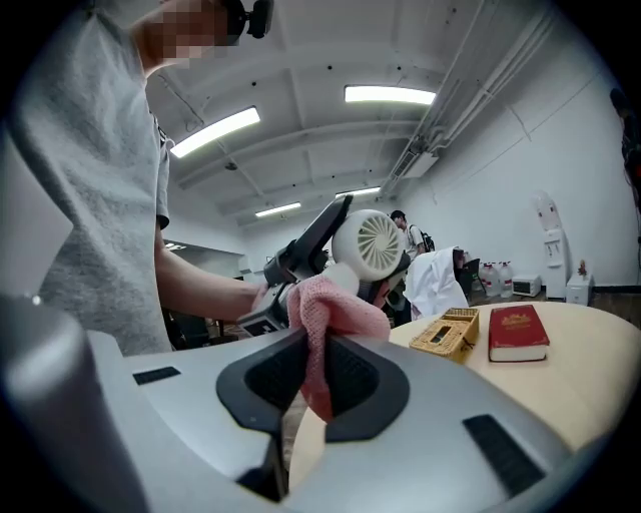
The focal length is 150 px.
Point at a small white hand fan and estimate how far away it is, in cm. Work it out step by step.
Position in the image: (373, 244)
Edges: (336, 232), (393, 271)
Size in pixels = sqrt((393 - 336)^2 + (271 - 232)^2) = 69 px
True size: about 6.7 cm
Depth = focal length * true size / size in pixels = 150 * 6.7 / 69 = 14.6 cm
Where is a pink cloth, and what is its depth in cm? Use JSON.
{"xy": [330, 318], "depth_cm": 9.9}
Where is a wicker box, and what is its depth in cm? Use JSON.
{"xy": [450, 334], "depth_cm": 31.7}
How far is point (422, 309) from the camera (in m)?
0.846
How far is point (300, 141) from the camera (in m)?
2.412
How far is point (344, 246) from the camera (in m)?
0.136
